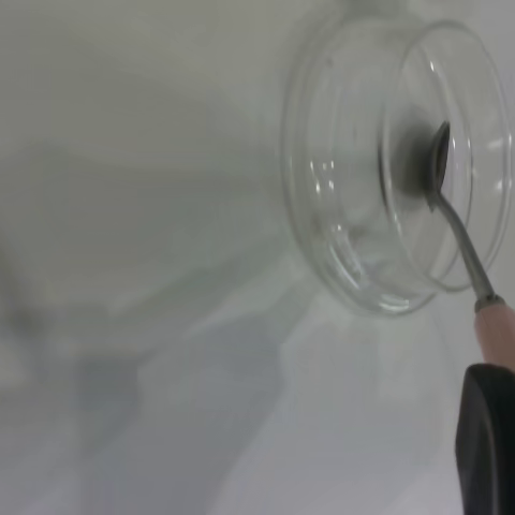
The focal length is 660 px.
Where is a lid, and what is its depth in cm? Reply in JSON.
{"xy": [339, 247], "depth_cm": 19.4}
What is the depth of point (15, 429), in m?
0.12
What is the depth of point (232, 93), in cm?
16.3
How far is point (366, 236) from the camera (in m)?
0.20
